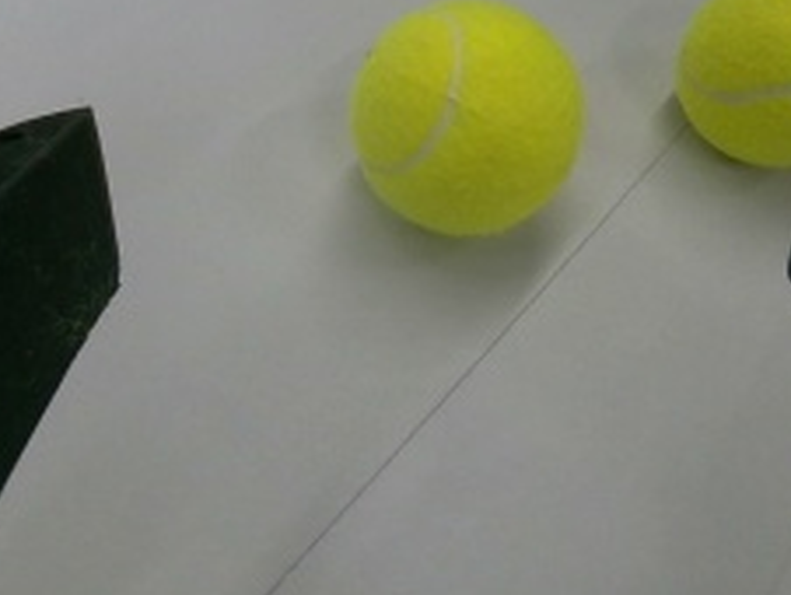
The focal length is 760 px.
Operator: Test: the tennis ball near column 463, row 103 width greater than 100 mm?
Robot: No.
